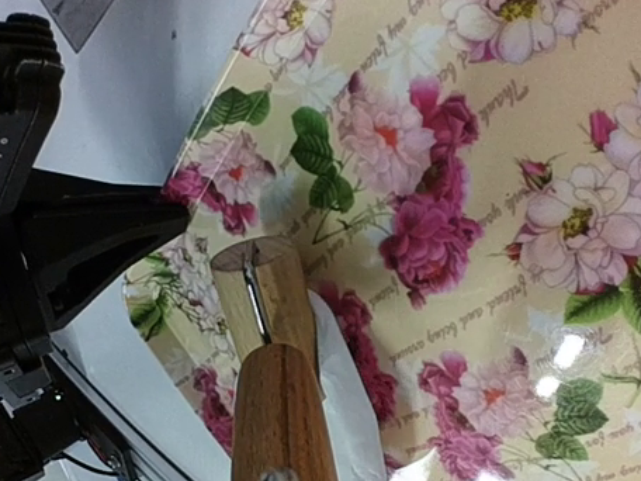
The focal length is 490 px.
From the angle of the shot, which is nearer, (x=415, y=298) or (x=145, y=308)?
(x=415, y=298)

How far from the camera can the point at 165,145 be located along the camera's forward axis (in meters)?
0.197

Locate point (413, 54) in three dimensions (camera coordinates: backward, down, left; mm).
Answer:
(-117, -48, -24)

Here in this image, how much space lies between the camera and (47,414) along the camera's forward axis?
1.358 feet

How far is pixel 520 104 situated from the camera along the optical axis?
105 millimetres

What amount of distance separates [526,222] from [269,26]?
9.4 cm

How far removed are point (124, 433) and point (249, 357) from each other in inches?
13.27

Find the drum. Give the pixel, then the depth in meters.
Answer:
[267,300], 0.146 meters

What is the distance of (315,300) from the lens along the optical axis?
16.1cm

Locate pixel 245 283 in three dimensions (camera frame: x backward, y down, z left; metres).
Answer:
(-0.145, 0.013, 0.023)

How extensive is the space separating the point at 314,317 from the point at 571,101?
0.101 m

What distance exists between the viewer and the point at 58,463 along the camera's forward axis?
0.734m

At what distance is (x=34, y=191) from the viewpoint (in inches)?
6.43

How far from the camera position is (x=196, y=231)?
202mm

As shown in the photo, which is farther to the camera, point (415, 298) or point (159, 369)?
point (159, 369)

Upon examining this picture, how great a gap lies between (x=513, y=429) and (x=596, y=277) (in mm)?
60

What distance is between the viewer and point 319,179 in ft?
0.497

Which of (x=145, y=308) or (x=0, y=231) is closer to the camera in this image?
(x=0, y=231)
